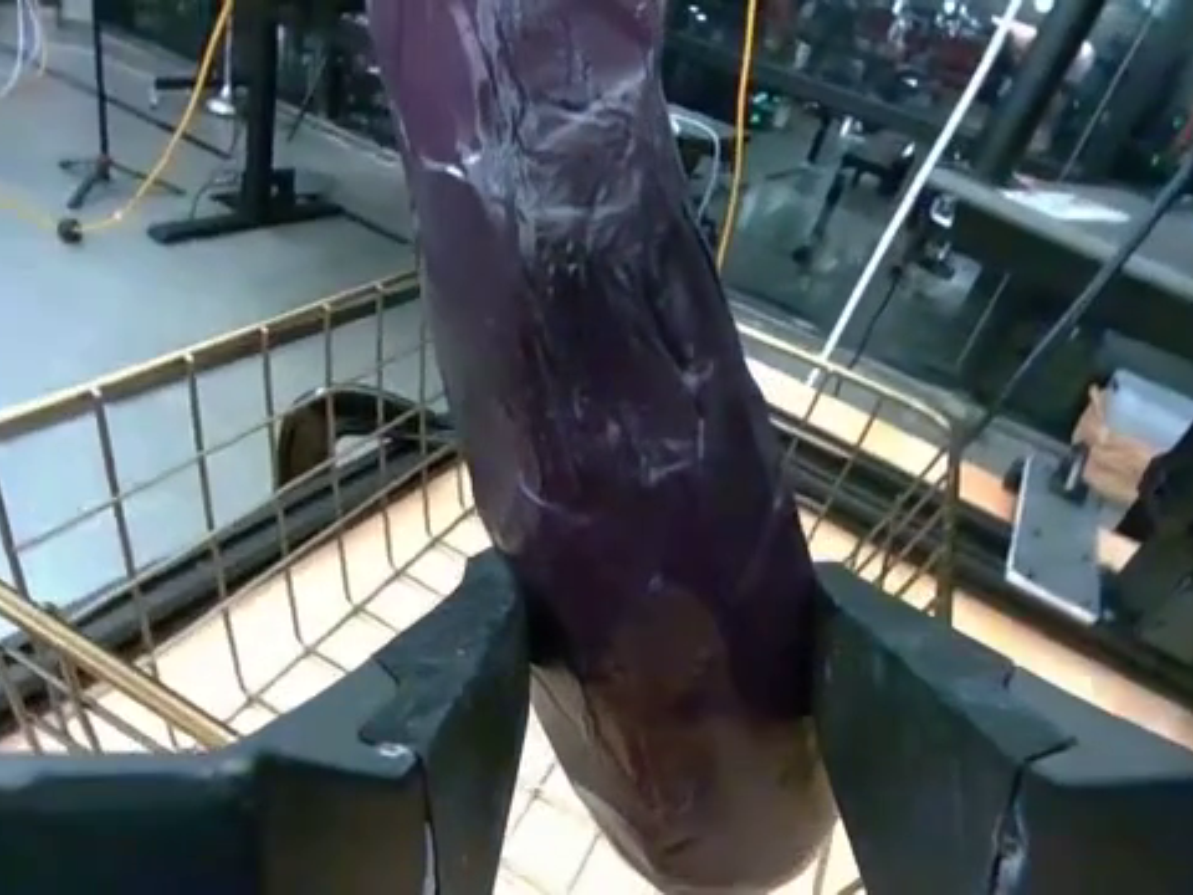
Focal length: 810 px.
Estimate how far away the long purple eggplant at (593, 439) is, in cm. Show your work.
Physical size ≈ 3.5 cm
Edges: (471, 472), (762, 395)
Size in the image = √((762 - 471)² + (472 - 395)²) = 301 px
Distance = focal length × physical size / size in the image = 810 × 3.5 / 301 = 9.4 cm
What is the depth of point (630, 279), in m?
0.08
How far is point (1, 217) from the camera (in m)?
2.24
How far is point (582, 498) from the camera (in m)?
0.09
